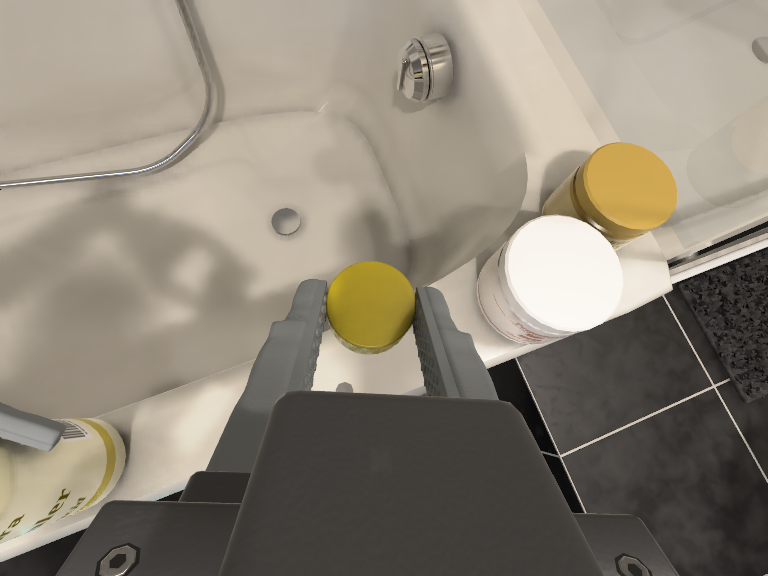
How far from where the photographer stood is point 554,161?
41.7 cm

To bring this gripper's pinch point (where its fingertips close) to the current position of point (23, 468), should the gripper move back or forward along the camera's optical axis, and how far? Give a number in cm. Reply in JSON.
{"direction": "forward", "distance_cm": 4.2}

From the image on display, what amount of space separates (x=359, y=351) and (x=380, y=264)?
37 millimetres

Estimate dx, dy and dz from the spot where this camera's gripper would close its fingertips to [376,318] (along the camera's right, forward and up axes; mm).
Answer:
(3, -13, -6)

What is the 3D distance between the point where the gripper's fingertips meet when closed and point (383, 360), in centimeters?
18.7

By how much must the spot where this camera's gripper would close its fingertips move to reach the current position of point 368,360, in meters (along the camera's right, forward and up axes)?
(-0.008, 0.177, -0.057)

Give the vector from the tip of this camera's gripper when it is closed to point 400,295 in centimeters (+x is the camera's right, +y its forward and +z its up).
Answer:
(1.2, -0.9, 0.3)

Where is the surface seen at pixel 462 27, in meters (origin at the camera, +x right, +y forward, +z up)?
(0.094, 0.477, 0.313)

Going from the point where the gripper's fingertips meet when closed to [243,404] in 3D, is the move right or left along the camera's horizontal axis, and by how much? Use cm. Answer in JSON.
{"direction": "left", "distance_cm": 2.7}

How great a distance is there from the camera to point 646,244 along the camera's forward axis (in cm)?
39.9

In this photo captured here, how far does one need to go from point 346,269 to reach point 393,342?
0.035 m

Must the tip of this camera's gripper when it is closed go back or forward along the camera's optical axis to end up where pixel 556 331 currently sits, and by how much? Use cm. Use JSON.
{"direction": "forward", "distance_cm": 12.8}

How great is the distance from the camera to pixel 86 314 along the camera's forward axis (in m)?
0.717

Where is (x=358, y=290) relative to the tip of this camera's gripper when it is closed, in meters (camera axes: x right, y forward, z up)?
(-0.004, -0.010, 0.005)

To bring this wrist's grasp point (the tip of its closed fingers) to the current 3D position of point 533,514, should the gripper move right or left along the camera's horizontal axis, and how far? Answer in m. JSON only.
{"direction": "right", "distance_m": 0.019}

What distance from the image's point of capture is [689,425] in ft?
2.414

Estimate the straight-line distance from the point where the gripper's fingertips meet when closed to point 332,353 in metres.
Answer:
0.187

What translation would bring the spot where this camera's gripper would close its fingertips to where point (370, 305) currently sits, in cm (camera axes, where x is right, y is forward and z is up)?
(0.0, -1.1, -0.1)

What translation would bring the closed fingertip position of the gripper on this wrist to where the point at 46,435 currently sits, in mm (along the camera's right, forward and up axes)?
(-174, 43, -73)

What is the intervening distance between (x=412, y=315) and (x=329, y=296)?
0.034 metres
